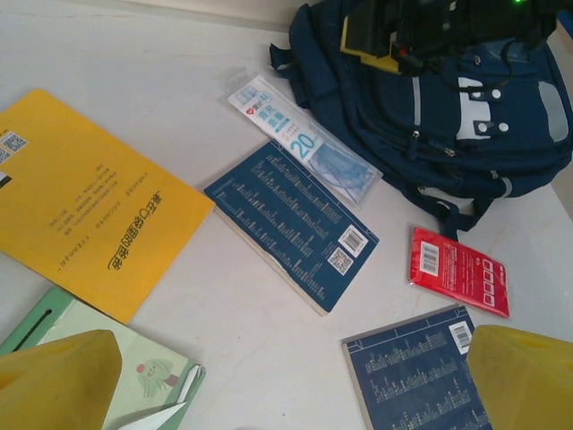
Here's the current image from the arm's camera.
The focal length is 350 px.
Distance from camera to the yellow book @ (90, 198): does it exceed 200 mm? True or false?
true
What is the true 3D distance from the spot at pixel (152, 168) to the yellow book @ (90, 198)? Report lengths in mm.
64
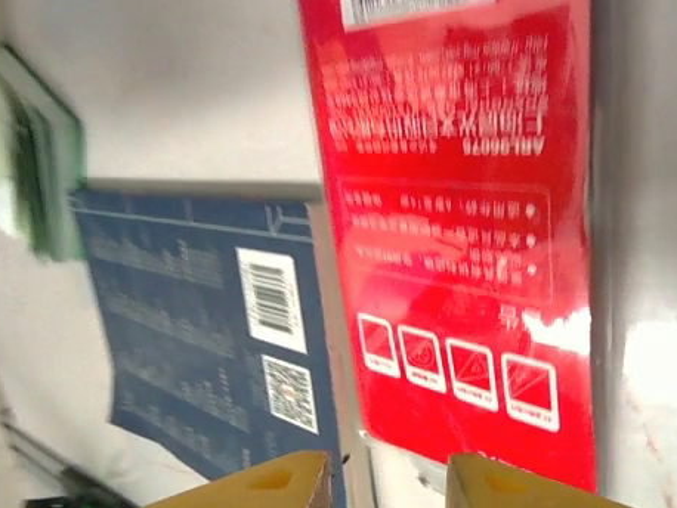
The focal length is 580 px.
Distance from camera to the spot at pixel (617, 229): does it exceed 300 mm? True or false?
false
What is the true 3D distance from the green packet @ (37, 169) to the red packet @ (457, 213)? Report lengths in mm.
234
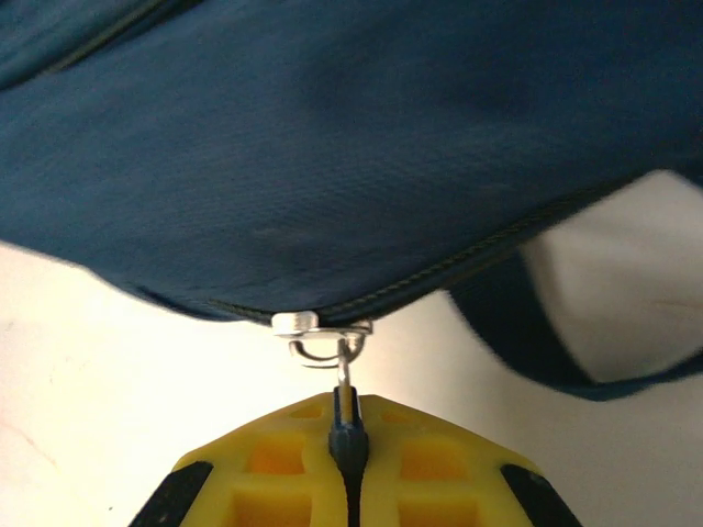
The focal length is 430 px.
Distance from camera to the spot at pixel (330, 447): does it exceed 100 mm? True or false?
false
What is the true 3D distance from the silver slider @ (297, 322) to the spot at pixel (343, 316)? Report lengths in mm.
8
